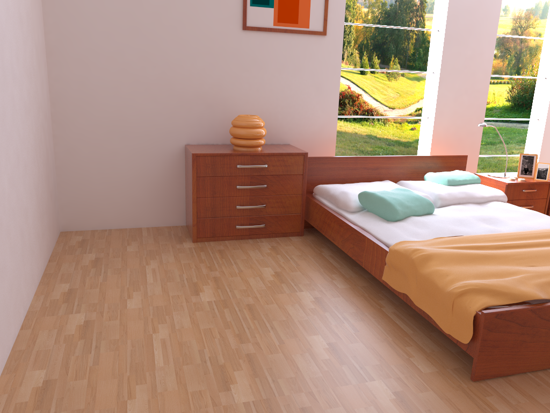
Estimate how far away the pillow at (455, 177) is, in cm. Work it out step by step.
Edge pixels: (423, 178), (479, 178)
True size ≈ 43.3 cm
Size in the image = 479 - 423 = 56 px
Focal length ≈ 480 px
Depth = focal length * true size / size in the image = 480 * 43.3 / 56 = 371.1 cm
